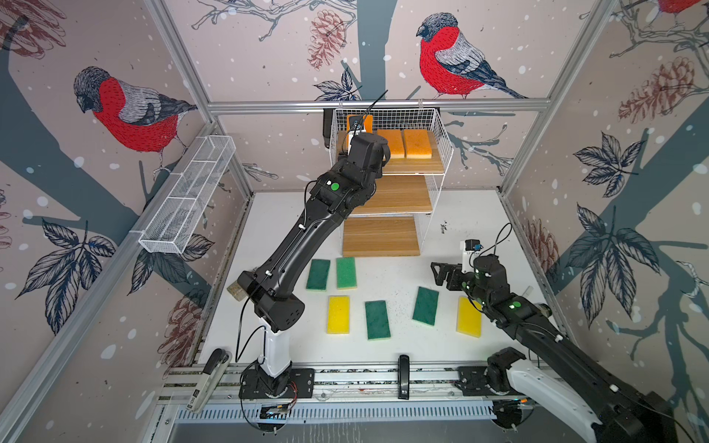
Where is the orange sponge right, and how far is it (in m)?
(417, 145), 0.745 m
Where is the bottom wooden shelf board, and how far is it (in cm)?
(363, 237), 105.9 cm
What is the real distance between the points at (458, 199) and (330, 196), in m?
0.874
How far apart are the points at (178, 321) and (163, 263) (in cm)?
19.6
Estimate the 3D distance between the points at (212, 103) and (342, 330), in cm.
89.1
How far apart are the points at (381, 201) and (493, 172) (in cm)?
65.7
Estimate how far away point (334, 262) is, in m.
0.995
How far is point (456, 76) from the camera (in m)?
0.904
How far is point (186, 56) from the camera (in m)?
0.816
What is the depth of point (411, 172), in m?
0.715
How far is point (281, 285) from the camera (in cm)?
45.8
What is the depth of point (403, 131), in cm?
79.1
